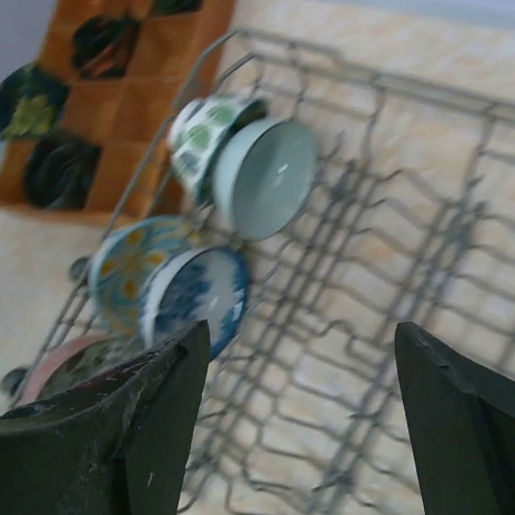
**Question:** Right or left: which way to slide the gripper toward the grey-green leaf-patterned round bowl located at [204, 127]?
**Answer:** left

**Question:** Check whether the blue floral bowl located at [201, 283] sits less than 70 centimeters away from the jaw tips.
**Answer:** yes

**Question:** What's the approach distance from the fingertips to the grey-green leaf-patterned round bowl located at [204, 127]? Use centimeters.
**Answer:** about 24.6 centimeters

